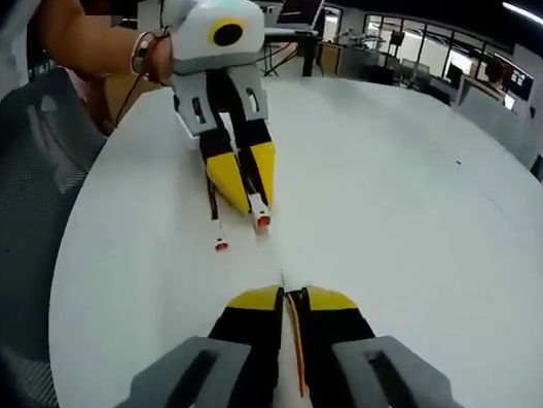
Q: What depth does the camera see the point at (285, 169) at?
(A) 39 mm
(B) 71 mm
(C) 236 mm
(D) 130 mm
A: C
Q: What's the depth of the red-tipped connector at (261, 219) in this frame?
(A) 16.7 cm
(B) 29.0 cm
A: A
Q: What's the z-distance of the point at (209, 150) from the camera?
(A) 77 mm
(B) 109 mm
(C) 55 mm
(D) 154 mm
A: D
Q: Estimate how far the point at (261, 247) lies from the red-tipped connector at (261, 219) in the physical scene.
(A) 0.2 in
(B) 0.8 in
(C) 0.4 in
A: B
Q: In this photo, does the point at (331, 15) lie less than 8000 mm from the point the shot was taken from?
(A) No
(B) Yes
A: B
